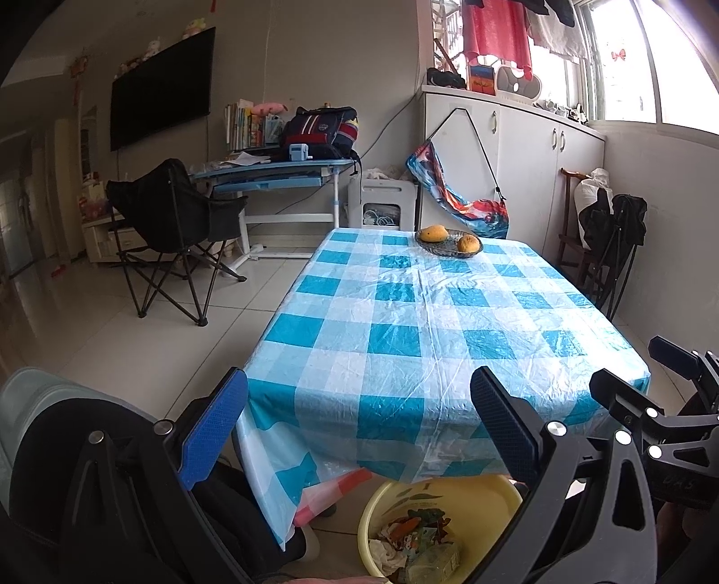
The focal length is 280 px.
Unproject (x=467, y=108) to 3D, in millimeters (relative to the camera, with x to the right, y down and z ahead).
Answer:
(553, -931, 1094)

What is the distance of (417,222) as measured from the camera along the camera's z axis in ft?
4.80

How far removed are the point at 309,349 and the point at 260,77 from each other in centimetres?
178.8

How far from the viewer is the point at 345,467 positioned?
11.01 inches

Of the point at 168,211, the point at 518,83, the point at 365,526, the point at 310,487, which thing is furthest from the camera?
the point at 518,83

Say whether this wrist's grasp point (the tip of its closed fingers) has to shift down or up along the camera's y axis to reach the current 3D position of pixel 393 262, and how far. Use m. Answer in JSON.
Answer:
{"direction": "up", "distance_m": 0.089}

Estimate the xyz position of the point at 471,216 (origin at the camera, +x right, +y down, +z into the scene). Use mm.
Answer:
(581, -390, 1301)

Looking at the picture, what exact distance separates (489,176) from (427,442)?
141.2 centimetres

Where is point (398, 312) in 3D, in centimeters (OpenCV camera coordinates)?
(5.1, 2.5, 34.5)

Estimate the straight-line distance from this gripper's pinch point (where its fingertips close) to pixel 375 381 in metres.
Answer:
0.12

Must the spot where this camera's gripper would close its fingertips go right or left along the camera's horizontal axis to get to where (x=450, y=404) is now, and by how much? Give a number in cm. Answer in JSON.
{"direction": "right", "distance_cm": 7.9}

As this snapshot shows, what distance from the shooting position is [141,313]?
1023 mm

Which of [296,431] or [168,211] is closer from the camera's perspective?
[296,431]

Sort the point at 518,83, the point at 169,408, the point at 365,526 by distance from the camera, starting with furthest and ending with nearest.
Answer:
the point at 518,83 → the point at 169,408 → the point at 365,526

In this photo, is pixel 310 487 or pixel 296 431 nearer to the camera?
pixel 296 431

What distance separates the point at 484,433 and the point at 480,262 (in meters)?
0.36

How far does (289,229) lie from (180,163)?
3.297 feet

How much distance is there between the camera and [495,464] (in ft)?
0.86

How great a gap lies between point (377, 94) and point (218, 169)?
97.5 cm

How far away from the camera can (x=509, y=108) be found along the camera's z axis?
1059 mm

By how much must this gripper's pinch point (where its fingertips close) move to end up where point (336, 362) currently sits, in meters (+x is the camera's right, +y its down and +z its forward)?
(-0.020, 0.032, 0.129)

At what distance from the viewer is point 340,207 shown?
1.49 m

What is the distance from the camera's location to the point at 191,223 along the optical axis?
0.89 metres

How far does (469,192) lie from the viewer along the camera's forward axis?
1302mm

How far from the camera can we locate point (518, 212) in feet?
4.34

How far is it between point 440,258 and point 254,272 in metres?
1.22
